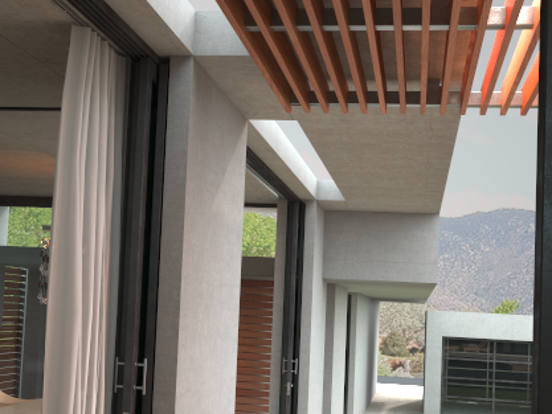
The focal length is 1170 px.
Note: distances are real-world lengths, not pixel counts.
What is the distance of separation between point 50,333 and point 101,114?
3.91 feet

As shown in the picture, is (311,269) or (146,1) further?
(311,269)

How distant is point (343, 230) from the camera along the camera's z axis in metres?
16.0

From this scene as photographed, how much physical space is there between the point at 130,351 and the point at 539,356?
13.8 feet

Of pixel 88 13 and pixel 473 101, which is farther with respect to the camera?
pixel 473 101

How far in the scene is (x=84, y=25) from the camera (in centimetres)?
575

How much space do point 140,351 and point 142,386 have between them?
0.94 feet

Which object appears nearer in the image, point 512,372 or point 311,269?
point 311,269

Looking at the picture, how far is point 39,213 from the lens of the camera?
623 inches

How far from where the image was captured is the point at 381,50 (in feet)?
19.6

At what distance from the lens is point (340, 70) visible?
634 cm

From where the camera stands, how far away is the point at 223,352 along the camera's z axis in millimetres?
7846

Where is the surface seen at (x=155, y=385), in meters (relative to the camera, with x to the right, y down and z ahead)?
(-0.65, 0.97, 6.32)

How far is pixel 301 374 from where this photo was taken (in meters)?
14.4

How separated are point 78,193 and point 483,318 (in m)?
26.4

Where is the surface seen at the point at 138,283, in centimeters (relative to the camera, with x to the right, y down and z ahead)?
(-74, 41, 623)

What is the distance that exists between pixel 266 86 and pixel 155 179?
1222 mm

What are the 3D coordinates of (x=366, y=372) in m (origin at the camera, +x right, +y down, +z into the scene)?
(2.33, 4.35, 31.38)

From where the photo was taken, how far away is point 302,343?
14479 millimetres

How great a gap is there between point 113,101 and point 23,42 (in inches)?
23.2

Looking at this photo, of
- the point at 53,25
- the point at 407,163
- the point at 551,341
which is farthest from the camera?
the point at 407,163

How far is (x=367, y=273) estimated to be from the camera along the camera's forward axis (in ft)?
52.2

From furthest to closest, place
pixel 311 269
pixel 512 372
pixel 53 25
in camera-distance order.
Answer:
pixel 512 372 → pixel 311 269 → pixel 53 25
